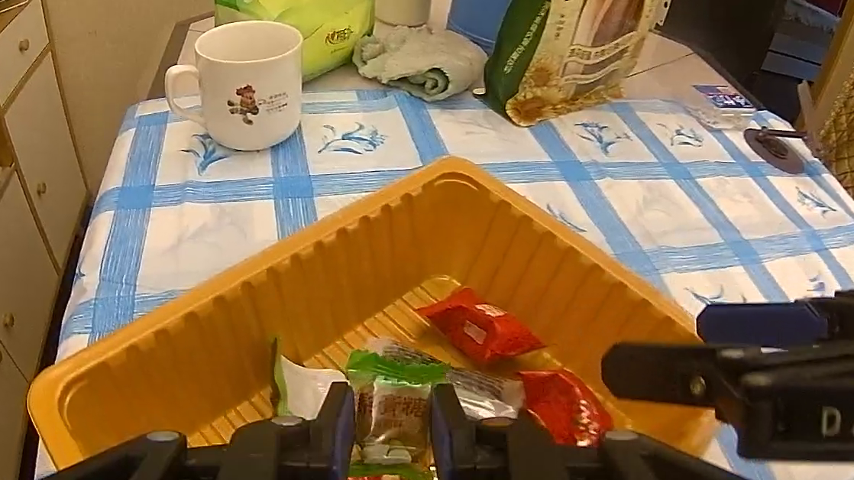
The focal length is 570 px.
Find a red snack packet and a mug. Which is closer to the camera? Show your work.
Red snack packet: pixel (487, 334), depth ≈ 29.6 cm
Mug: pixel (250, 65), depth ≈ 37.8 cm
Compare the depths: 29.6 < 37.8
Closer to the camera: red snack packet
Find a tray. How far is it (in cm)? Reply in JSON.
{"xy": [190, 365], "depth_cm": 25.1}
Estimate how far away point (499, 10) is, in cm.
54.7
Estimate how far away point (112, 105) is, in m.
1.17
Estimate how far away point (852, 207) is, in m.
0.51
